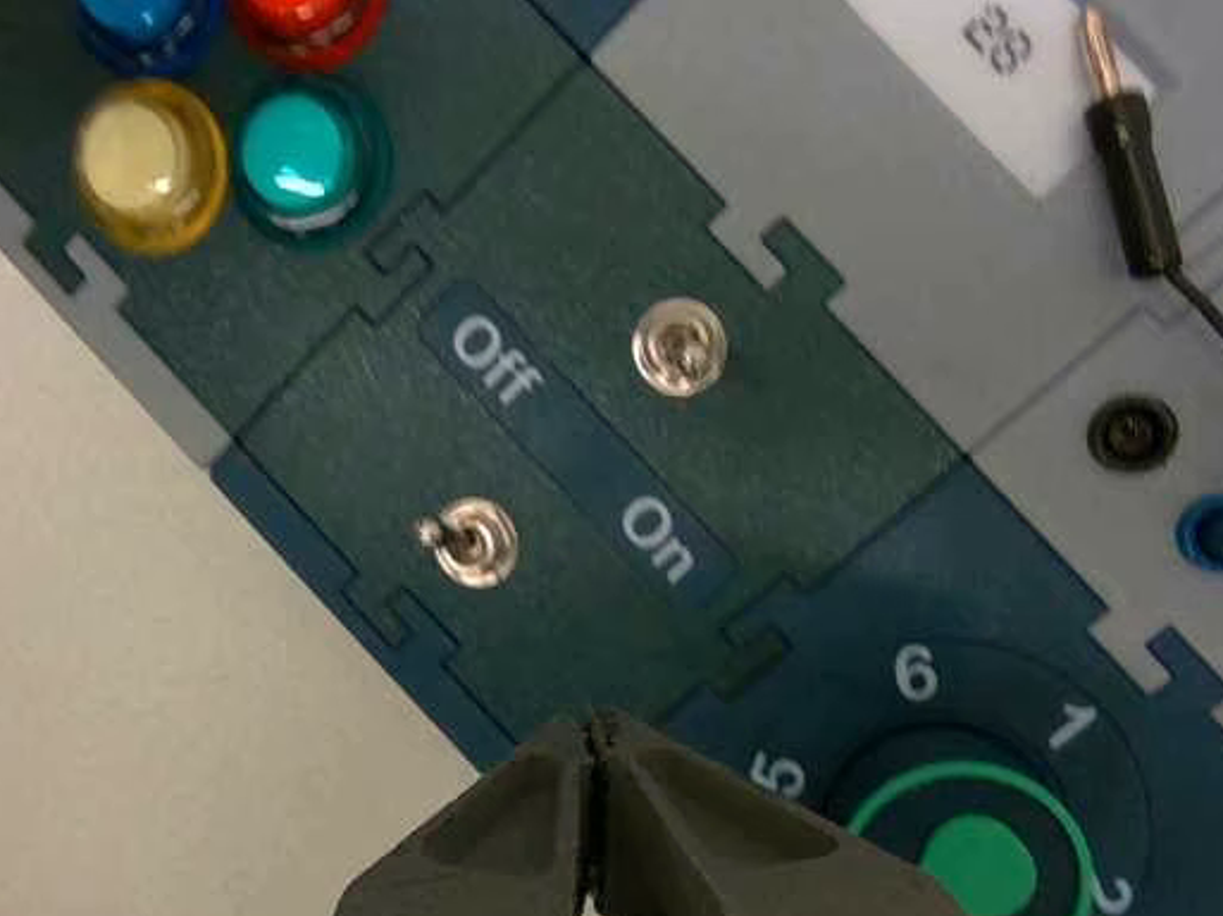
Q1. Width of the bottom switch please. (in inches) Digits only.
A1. 0.7

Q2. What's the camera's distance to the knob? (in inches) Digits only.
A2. 6.7

